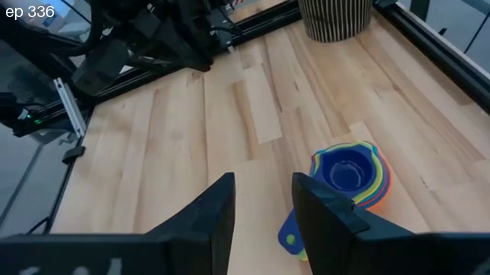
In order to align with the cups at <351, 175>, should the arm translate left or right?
Hmm, right.
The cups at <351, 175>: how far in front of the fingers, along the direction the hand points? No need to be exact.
It's 14 cm.
